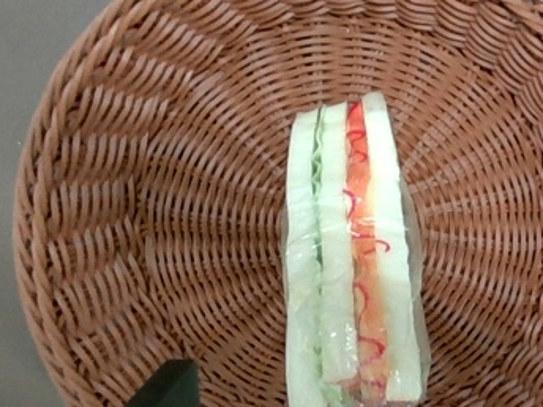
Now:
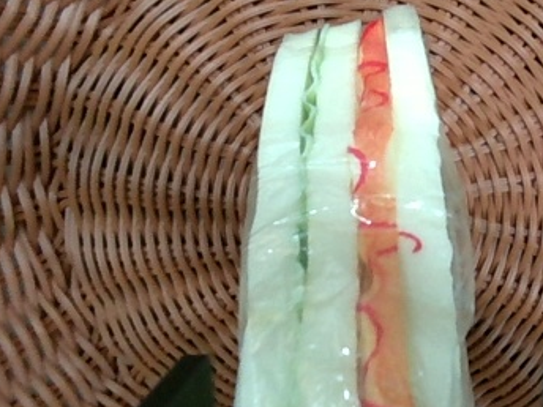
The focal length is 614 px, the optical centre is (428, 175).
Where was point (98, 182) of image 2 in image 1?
[169, 217]
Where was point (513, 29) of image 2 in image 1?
[451, 101]
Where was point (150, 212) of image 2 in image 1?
[206, 236]
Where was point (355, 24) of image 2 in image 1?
[343, 105]
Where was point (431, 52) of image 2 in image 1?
[395, 120]
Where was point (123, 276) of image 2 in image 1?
[188, 282]
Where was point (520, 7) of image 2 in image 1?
[455, 86]
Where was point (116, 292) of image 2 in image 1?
[182, 293]
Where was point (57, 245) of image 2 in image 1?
[140, 262]
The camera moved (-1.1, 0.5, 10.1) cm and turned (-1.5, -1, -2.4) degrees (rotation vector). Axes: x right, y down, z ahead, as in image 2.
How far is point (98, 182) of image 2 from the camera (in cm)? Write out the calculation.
In image 1: (169, 217)
Lens distortion: small
Corrected for the turn = (169, 217) rotated by (1.5, 1, 2.4) degrees = (181, 190)
Disparity in x = 181 − 98 = 83 px
Pixels from centre = 181 − 428 = -247 px
Depth = (focal length × move right − pixels from centre × move ahead) ÷ disparity = (614 × (-1.1) − (-247) × 10.1) ÷ 83 = (-675.4 − (-2494.7)) ÷ 83 = 1819.3 ÷ 83 = 21.9 cm
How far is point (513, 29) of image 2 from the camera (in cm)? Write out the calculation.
In image 1: (451, 101)
Lens distortion: small
Corrected for the turn = (451, 101) rotated by (1.5, 1, 2.4) degrees = (465, 86)
Disparity in y = 86 − 29 = 57 px
Pixels from centre = 86 − 175 = -89 px
Depth = (focal length × move down − pixels from centre × move ahead) ÷ disparity = (614 × 0.5 − (-89) × 10.1) ÷ 57 = (307 − (-898.9)) ÷ 57 = 1205.9 ÷ 57 = 21.2 cm
